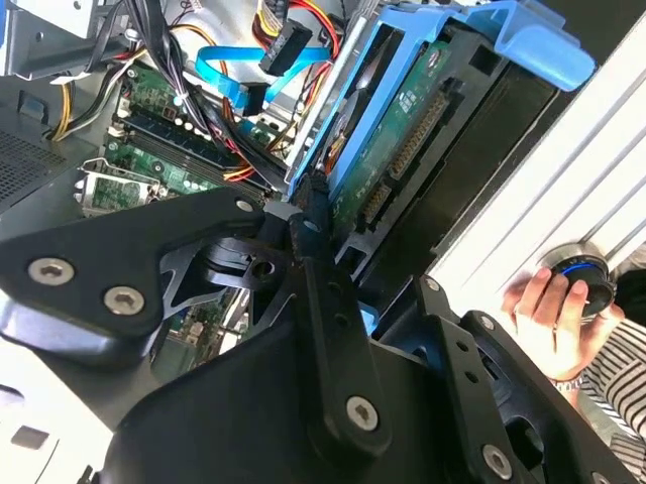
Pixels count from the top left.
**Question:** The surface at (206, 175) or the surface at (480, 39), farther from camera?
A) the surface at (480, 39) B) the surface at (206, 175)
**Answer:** B) the surface at (206, 175)

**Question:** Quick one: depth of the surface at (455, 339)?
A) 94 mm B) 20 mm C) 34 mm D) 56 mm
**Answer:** A) 94 mm

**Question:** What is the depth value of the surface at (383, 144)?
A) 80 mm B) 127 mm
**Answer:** B) 127 mm

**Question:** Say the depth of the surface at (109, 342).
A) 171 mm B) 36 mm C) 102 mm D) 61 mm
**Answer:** D) 61 mm

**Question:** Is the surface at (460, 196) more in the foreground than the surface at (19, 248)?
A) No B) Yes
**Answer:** A) No

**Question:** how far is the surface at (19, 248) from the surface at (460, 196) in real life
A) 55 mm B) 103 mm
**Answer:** B) 103 mm

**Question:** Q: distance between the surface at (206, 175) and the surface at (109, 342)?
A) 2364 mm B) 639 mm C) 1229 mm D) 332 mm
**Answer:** D) 332 mm

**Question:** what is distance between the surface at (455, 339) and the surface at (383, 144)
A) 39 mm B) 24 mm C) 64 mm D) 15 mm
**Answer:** C) 64 mm

